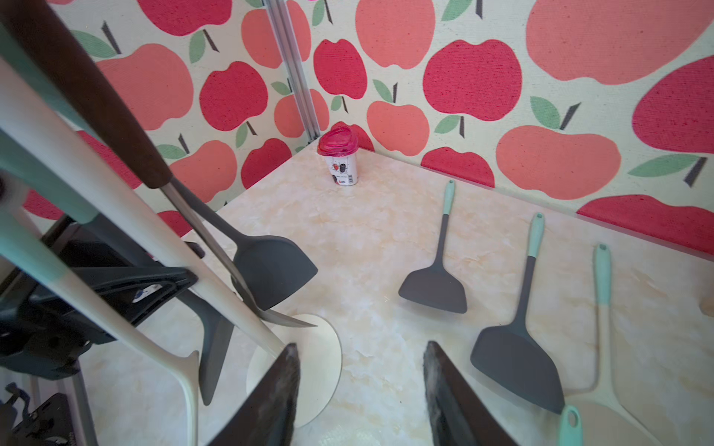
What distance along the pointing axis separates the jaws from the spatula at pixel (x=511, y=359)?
13.6 cm in the pointing direction.

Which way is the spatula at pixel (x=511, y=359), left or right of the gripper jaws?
Looks like right.

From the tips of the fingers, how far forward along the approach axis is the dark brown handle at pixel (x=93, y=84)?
It's 7.8 cm.

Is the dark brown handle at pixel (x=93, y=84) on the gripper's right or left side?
Left, as far as I can tell.

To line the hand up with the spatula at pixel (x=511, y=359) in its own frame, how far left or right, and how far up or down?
The in-plane displacement from the gripper axis to the spatula at pixel (x=511, y=359) amounts to 18.4 cm to the right and 19.4 cm down.

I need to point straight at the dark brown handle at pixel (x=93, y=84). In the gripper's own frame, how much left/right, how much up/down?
The gripper should go 13.7 cm to the left and 8.6 cm up.

